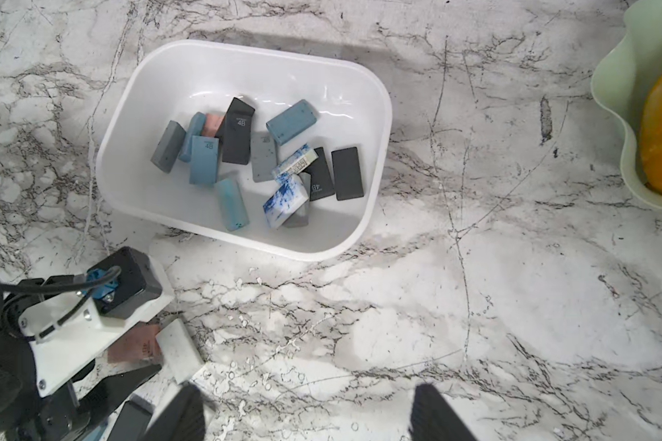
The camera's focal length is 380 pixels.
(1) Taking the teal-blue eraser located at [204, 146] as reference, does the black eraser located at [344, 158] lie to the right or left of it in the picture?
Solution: right
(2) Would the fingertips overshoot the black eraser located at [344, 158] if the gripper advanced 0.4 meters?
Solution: Yes
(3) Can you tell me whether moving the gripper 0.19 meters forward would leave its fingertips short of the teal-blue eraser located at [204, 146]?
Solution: Yes
